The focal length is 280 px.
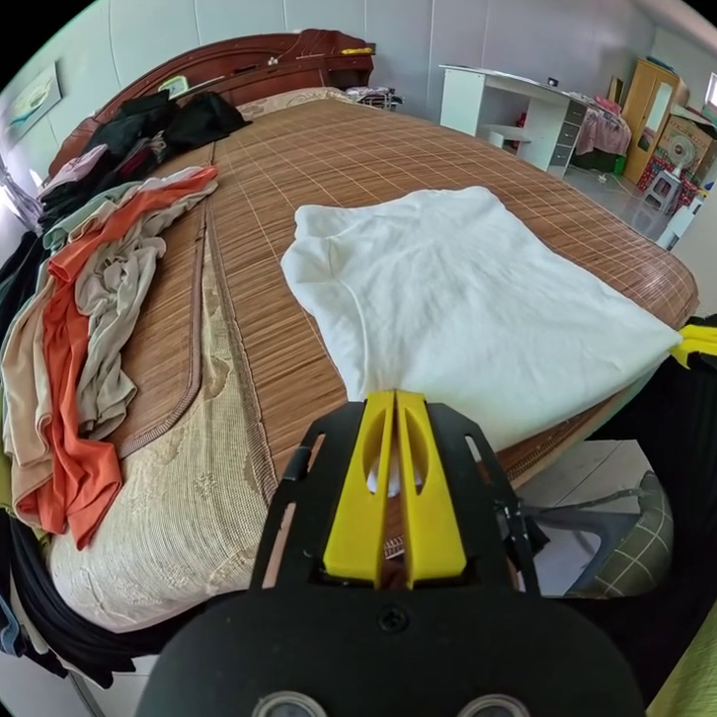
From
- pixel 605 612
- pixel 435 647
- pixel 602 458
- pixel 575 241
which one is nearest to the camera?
pixel 435 647

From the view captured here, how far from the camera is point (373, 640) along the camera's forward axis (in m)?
0.034

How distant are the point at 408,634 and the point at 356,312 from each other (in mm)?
261

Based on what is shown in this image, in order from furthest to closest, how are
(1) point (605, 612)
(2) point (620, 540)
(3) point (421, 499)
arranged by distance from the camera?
(2) point (620, 540), (1) point (605, 612), (3) point (421, 499)

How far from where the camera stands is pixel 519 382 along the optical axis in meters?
0.195

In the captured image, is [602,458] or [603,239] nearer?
[603,239]

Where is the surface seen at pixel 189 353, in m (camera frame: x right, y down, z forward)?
(-0.216, -0.013, 0.325)

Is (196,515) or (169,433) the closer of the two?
(196,515)

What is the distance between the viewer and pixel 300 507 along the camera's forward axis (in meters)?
0.070

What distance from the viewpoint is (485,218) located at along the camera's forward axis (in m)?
0.400

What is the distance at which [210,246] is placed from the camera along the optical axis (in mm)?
476

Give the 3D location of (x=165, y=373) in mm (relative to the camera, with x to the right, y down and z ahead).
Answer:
(-247, 11, 313)

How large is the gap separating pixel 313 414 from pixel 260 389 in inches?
2.85

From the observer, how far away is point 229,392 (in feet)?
0.909

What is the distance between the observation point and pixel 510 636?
30 millimetres

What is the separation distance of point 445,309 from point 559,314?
4.93 inches

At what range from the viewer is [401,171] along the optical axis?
59.3 cm

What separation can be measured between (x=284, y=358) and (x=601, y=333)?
338 millimetres

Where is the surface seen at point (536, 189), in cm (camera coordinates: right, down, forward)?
(41.9, -44.1, 54.0)

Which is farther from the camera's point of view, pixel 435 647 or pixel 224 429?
pixel 224 429

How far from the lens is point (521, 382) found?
0.194 metres

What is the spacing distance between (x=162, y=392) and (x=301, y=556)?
0.328m

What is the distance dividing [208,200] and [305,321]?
570 millimetres
